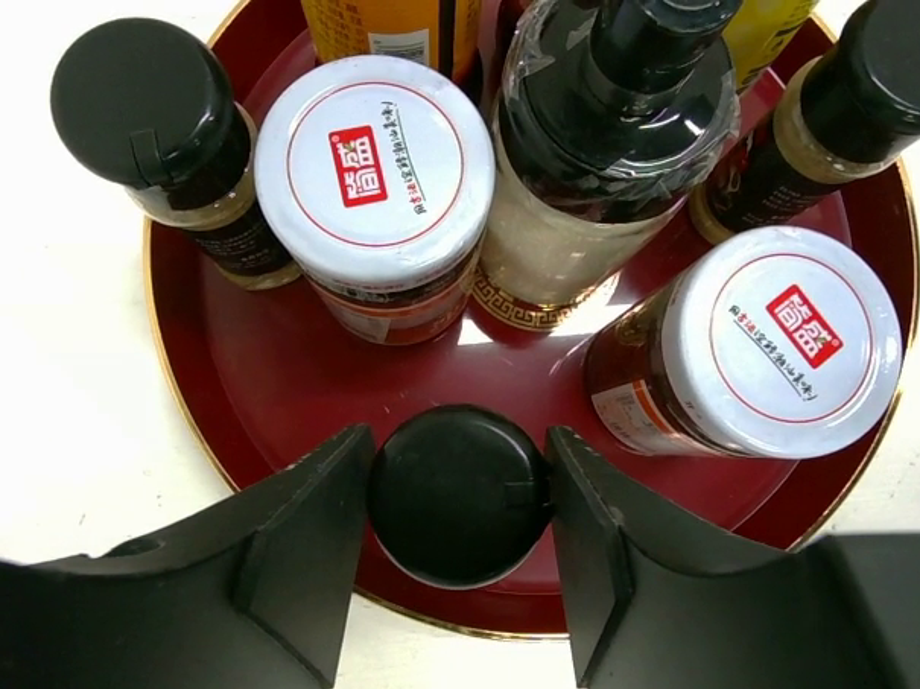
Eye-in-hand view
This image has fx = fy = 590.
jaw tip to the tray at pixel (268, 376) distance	0.12 meters.
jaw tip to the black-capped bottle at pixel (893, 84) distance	0.15 meters.
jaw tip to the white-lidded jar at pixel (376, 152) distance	0.08 meters.
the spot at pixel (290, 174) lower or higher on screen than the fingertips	Higher.
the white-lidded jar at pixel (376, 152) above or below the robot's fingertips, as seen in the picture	Above.
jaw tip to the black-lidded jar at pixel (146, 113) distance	0.11 meters.
